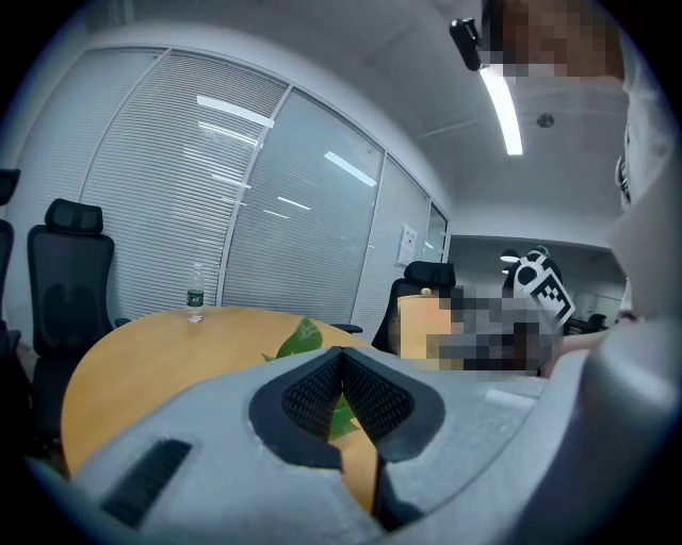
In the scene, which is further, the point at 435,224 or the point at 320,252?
the point at 435,224

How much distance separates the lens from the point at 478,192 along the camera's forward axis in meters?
2.42

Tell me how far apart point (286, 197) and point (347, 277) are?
82.3cm

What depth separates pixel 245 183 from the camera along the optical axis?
33.13 inches

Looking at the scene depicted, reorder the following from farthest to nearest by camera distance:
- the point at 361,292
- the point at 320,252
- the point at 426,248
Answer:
the point at 426,248
the point at 361,292
the point at 320,252

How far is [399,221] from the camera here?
1.78 m

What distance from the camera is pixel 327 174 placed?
3.832 feet

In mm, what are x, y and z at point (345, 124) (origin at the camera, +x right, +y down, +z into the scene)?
(29, -1349, 1189)

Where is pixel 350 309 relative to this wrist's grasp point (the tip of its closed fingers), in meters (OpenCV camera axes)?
(0.062, 0.328, 1.388)

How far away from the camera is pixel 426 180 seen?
6.947 feet

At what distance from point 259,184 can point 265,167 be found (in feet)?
0.42

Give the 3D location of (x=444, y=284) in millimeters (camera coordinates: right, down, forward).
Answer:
(616, 94, 872)

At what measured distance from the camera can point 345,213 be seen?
1323 mm

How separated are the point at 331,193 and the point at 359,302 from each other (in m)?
1.04

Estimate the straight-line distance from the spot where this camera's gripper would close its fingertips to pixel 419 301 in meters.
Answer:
0.13

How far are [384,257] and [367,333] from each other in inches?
33.99

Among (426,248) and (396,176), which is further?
(426,248)

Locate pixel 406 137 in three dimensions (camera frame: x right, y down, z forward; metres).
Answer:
(0.877, -1.811, 1.759)

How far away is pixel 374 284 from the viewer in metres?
1.65

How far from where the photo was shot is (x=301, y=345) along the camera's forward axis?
0.817 feet

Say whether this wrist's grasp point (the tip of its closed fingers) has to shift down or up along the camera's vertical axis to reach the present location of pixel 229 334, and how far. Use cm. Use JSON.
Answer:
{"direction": "down", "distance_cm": 19.7}

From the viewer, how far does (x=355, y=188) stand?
1348mm

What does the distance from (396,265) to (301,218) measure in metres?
1.25

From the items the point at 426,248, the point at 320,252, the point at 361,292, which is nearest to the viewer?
the point at 320,252

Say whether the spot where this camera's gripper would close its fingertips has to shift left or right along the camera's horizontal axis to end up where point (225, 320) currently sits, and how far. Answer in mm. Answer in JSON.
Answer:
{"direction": "left", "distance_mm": 528}

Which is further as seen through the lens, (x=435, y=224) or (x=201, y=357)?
(x=435, y=224)

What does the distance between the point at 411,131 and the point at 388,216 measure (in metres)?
1.52
